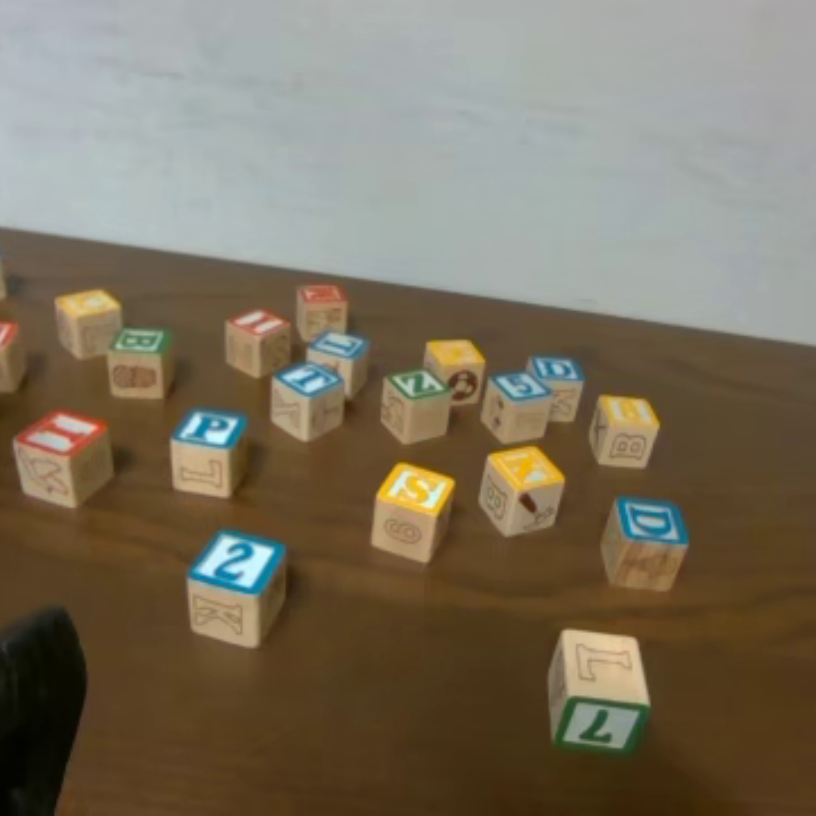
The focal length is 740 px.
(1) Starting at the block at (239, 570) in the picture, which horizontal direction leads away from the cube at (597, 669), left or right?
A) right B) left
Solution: B
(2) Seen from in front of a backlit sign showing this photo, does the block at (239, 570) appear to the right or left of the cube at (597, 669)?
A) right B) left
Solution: B
